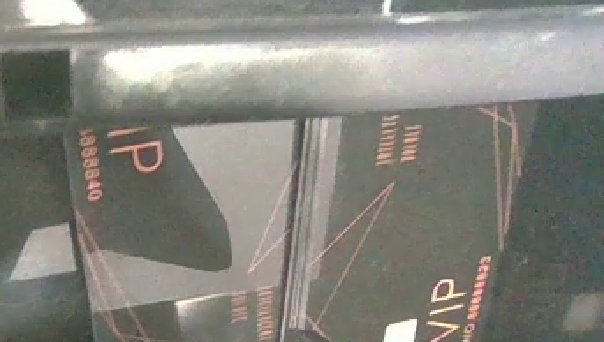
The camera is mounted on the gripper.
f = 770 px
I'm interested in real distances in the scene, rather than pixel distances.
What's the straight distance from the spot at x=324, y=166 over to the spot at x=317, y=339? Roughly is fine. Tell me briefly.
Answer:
Best guess: 4 cm.
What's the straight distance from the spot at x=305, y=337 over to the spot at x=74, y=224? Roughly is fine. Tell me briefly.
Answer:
Best guess: 5 cm.
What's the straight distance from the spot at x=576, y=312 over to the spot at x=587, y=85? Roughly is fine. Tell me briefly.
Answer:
Best guess: 9 cm.
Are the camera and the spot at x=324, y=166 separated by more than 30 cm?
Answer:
No.
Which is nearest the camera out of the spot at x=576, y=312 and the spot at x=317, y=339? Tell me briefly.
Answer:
The spot at x=317, y=339 is nearer the lens.
